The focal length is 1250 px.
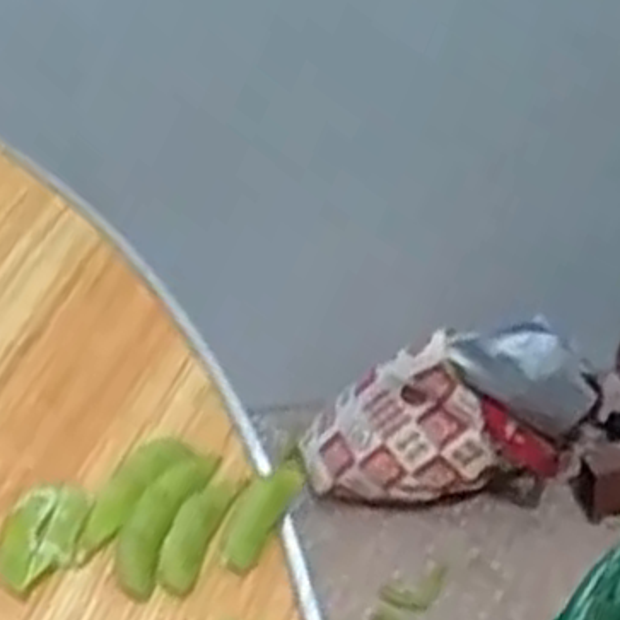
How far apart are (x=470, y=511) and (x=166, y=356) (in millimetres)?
965

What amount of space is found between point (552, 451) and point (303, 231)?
0.796 metres

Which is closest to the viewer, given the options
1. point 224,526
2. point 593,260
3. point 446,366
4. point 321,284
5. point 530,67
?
point 224,526

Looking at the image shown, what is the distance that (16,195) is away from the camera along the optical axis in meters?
0.579

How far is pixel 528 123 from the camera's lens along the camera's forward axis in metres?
1.728

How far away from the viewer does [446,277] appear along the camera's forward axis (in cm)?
201.6

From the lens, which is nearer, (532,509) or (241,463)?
(241,463)

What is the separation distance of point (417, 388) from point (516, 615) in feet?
0.854

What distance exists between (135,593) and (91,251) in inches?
7.30

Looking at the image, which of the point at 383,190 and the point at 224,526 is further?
the point at 383,190

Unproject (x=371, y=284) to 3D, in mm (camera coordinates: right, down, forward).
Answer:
(102, -42, 2083)

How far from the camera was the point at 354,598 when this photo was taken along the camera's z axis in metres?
1.335

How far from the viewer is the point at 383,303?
2.100 meters

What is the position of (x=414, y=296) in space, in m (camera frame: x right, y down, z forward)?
(0.171, -0.022, 2.059)

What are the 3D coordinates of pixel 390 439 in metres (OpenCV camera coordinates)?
(0.086, 0.139, 1.335)

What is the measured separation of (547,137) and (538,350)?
0.568 metres

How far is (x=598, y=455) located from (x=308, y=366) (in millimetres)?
911

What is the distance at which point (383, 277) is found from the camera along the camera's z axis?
2.066 metres

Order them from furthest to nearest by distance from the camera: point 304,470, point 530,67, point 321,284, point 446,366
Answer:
1. point 321,284
2. point 530,67
3. point 304,470
4. point 446,366

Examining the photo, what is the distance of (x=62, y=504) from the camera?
0.423 metres

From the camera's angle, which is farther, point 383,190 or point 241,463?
point 383,190

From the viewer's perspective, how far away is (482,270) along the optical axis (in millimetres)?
1977

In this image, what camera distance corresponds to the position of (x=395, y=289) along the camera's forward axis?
2077mm
